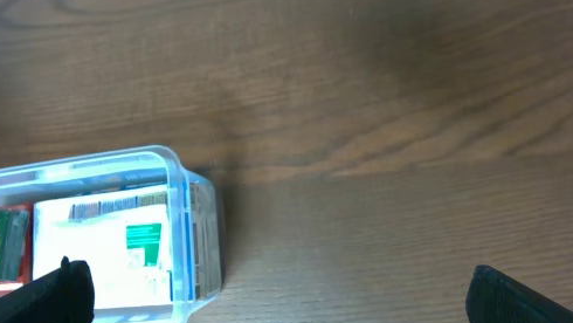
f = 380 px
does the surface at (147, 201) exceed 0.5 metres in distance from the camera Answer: No
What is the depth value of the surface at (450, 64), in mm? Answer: 331 millimetres or so.
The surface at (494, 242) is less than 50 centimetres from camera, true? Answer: Yes
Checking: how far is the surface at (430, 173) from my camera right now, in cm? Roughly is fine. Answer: The depth is 32 centimetres.
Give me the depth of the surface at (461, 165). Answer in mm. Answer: That's 315 millimetres.
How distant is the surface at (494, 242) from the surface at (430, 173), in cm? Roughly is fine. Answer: I'd say 7 centimetres.
